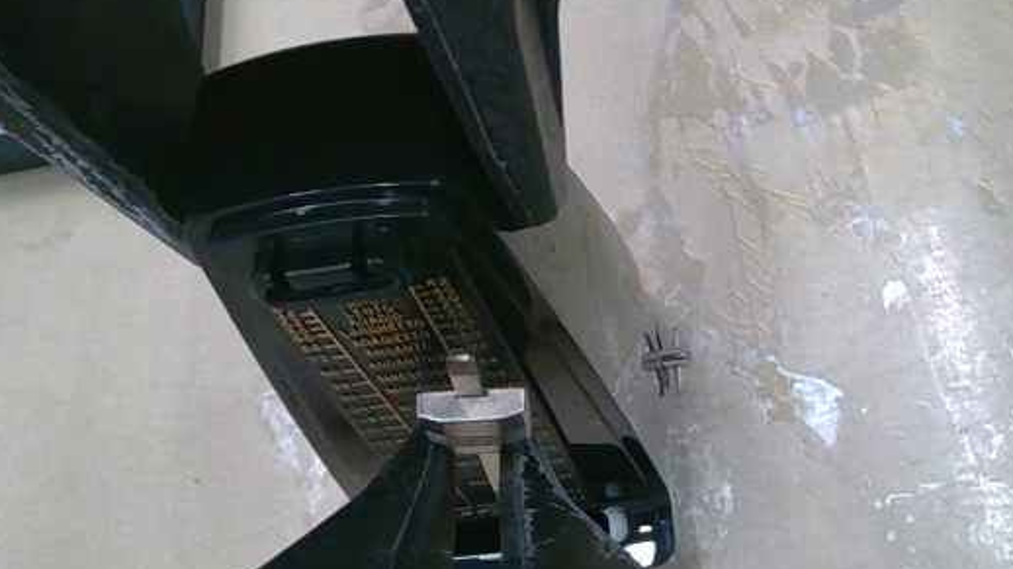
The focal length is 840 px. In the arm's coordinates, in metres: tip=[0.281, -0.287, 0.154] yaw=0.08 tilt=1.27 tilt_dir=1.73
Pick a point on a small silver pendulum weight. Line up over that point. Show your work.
Small silver pendulum weight: pixel (472, 413)
Spot straight below the gripper: (476, 444)
Offset right in the picture ≈ 0.004 m
Offset up in the picture ≈ 0.001 m
Picture right, in the arm's axes = (cos(yaw), sin(yaw)) = (cos(0.08), sin(0.08)) = (0.997, 0.080)
Picture up, in the arm's axes = (-sin(yaw), cos(yaw)) = (-0.080, 0.997)
Move = offset right × picture right + offset up × picture up = 0.004 × (0.997, 0.080) + 0.001 × (-0.080, 0.997) = (0.004, 0.001) m
Goal = tip + move = (0.281, -0.287) + (0.004, 0.001) = (0.285, -0.286) m
Length of the move = √(0.004² + 0.001²) = 0.004 m
Lined up to begin with (within 0.02 m)? 0.004 < 0.02, so yes
